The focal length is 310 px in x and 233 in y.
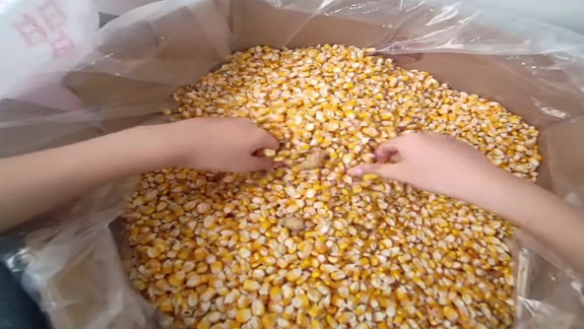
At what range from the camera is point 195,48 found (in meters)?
0.30

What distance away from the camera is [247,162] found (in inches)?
10.41

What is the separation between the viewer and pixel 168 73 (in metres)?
0.30

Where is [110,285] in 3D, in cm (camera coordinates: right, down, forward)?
(-10.5, 9.1, 20.3)

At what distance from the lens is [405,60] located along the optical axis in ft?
1.20

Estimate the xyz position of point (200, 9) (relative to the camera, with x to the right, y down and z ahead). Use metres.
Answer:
(-0.082, -0.184, 0.251)

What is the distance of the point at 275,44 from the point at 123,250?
313 millimetres

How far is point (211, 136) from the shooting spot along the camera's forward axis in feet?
0.79

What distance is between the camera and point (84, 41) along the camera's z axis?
0.23m

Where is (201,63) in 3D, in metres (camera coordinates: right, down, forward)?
(-0.101, -0.149, 0.327)

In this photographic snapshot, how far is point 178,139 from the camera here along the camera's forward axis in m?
0.22

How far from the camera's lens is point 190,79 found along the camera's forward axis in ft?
1.13

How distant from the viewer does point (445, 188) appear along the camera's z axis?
0.773 ft
